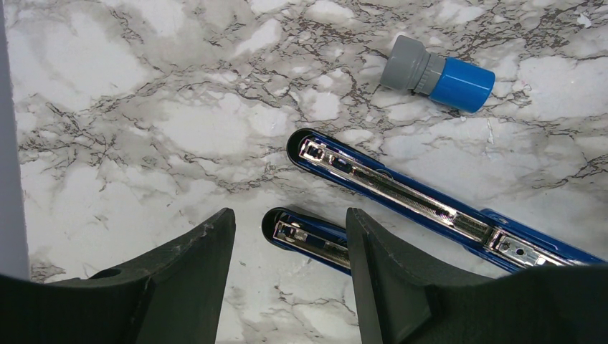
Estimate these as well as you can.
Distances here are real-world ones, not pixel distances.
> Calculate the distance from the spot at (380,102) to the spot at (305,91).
It's about 5.6 cm.
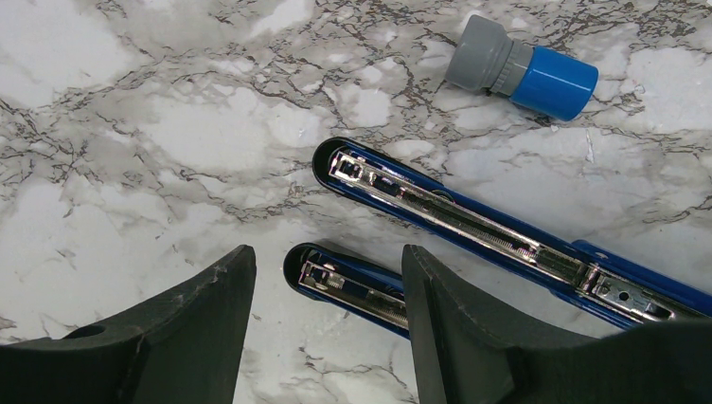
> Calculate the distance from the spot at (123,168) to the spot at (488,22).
It's about 22.6 cm.
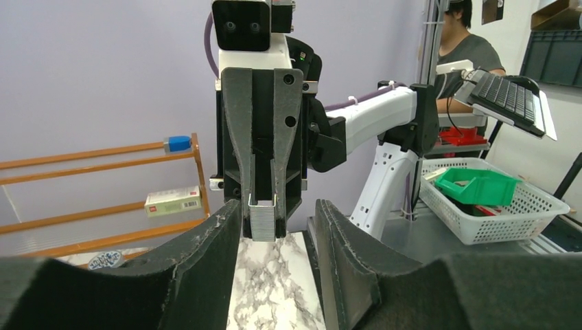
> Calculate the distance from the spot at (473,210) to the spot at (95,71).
It's about 100.6 cm.
